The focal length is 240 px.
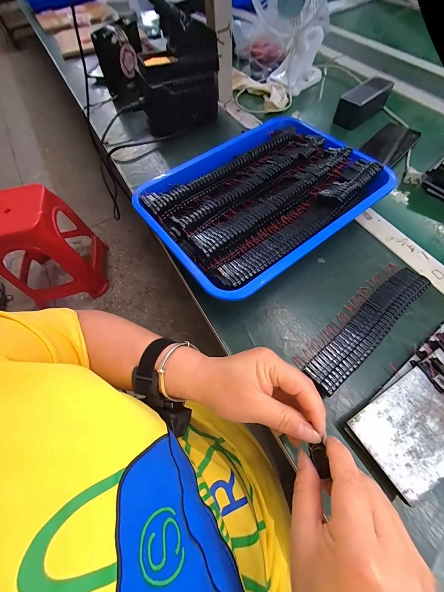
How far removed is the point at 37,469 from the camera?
5.80 inches

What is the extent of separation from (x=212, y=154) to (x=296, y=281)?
27.3 centimetres

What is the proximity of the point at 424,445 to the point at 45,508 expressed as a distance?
1.044 ft

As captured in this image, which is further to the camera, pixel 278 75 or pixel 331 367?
pixel 278 75

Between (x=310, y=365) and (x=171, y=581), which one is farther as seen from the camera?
(x=310, y=365)

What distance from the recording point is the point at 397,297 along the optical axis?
31.3 centimetres

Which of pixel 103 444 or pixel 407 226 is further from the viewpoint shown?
pixel 407 226

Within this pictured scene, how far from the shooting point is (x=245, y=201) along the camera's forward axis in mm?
388

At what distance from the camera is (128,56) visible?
1.907 ft

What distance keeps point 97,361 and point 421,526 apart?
35.9 cm

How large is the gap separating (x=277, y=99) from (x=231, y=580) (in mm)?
823

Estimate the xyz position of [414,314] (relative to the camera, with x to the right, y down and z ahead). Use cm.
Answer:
(25.3, 2.5, 31.7)

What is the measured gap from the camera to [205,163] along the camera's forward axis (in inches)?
17.02

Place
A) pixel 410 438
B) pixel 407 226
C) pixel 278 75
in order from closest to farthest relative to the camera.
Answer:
pixel 410 438, pixel 407 226, pixel 278 75

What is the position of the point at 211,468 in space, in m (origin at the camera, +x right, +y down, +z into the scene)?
(-0.011, 0.183, 0.255)

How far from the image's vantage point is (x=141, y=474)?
0.593 ft

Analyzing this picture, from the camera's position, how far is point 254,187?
37.3 cm

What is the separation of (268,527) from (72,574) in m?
0.221

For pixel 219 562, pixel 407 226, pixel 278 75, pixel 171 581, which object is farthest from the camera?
pixel 278 75

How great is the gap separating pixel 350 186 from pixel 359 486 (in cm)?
36.7

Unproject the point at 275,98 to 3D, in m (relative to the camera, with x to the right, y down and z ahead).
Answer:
(0.131, -0.486, 0.591)

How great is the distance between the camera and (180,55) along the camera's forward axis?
45.8 centimetres

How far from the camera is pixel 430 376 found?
26.3cm
